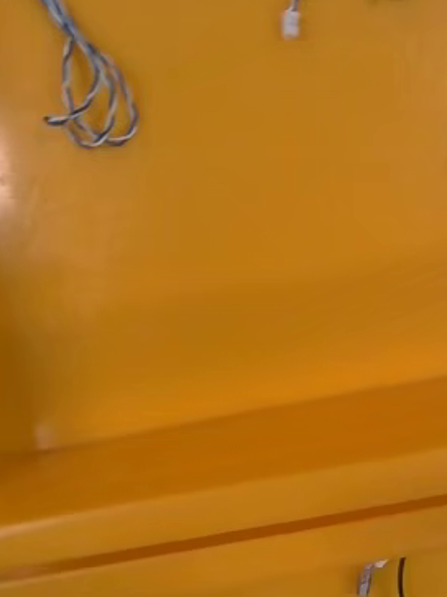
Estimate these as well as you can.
If I'm looking through this camera, how far away is the spot at (x=127, y=191)? I need it in meters. No need to be exact.
0.25 metres
camera to the spot at (x=426, y=306) distance pls
I need it in meters. No need to be exact.
0.25 metres
So how far is the spot at (x=17, y=510) from the spot at (x=107, y=357)? I need it in meters. No need to be exact.
0.07 metres
Next, the distance between the spot at (x=387, y=397) and the spot at (x=127, y=191). I need it in meters. No need to be exact.
0.13 metres
From the camera's point of view, is the spot at (x=17, y=510) or the spot at (x=32, y=163) farther away?
the spot at (x=32, y=163)
